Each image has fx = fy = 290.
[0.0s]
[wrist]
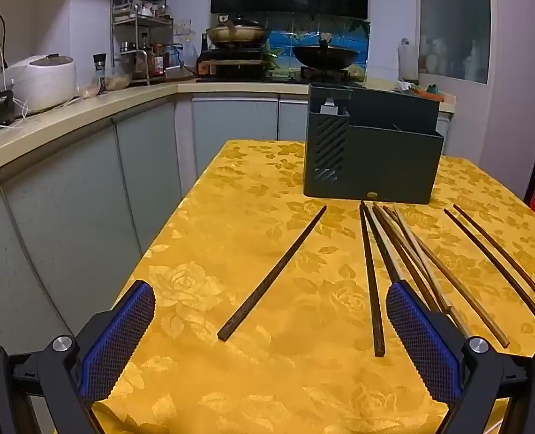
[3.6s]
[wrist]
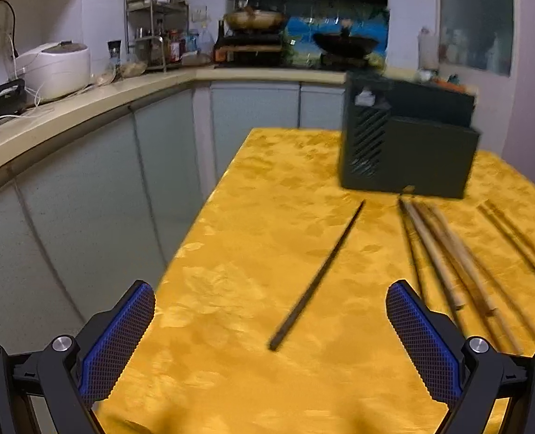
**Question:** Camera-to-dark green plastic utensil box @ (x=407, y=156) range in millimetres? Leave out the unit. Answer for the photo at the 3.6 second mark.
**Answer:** 363

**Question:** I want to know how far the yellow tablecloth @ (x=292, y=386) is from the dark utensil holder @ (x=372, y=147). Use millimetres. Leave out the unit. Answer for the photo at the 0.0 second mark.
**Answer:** 326

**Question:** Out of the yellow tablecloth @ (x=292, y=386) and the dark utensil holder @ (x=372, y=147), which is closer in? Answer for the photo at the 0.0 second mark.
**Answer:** yellow tablecloth

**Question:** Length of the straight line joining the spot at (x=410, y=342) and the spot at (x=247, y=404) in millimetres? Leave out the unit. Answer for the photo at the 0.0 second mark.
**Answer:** 128

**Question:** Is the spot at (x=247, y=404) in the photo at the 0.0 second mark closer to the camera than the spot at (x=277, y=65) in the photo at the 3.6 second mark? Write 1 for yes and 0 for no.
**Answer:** 1

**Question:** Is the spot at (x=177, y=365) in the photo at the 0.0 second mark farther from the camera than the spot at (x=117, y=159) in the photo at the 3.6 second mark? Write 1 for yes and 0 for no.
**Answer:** 0

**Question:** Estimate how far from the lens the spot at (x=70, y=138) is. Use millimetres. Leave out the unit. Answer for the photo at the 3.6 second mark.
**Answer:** 502

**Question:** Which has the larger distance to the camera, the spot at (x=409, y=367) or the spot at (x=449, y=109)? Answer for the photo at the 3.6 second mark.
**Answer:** spot at (x=449, y=109)

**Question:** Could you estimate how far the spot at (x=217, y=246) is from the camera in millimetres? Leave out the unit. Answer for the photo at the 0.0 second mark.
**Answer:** 320

